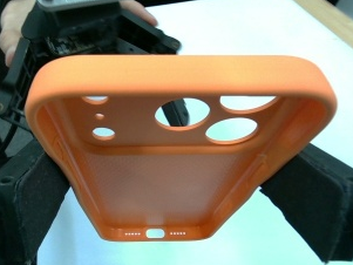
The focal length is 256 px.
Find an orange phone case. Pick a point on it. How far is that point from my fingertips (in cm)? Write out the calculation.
Where the fingertips would meet: at (162, 143), depth ≈ 11.2 cm
Orange phone case: at (176, 153), depth ≈ 8.4 cm
Forward = object depth - fingertip depth = 8.4 - 11.2 = -2.8 cm
Right of the fingertips ≈ 0.2 cm
Down from the fingertips ≈ 0.1 cm
Straight-line distance = sqrt(forward^2 + right^2 + down^2) = sqrt((-2.8)^2 + 0.2^2 + 0.1^2) = 2.8 cm
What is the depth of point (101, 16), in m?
0.160
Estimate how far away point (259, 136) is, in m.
0.078
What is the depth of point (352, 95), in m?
0.352
